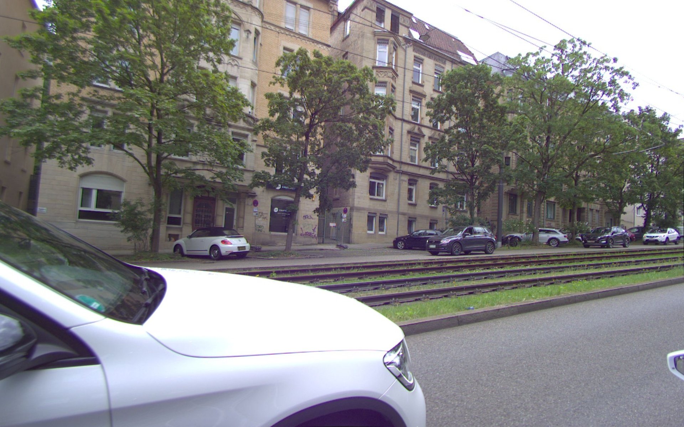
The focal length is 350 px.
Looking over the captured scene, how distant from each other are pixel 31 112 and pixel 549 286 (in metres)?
17.0

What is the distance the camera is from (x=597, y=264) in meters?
12.7

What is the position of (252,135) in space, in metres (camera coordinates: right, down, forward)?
(-5.75, -4.85, 21.88)

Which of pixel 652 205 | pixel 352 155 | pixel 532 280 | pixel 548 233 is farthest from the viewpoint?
pixel 652 205

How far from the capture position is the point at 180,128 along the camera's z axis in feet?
42.8

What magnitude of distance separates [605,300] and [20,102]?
730 inches

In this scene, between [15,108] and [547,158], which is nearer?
[15,108]

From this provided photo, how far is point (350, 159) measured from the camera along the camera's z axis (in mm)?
17549

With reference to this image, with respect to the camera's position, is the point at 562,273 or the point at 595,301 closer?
the point at 595,301

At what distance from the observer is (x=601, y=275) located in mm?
9364

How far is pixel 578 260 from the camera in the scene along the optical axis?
14040 mm

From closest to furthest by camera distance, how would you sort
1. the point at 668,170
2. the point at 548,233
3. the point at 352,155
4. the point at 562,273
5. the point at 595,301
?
the point at 595,301, the point at 562,273, the point at 352,155, the point at 548,233, the point at 668,170

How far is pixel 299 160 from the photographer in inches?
732

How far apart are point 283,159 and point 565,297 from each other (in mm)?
15972

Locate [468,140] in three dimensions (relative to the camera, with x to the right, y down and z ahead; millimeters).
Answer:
(8778, -5164, 24882)

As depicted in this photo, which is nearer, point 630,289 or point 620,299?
point 620,299

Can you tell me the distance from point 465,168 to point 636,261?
14467 millimetres

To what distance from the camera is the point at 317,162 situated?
2139 cm

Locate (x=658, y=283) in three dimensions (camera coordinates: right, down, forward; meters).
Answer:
(7.65, 1.57, 8.54)

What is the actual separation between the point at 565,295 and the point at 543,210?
125 feet

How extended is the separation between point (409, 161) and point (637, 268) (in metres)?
19.9

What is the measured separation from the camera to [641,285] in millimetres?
8183

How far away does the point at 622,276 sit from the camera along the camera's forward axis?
9.02 metres
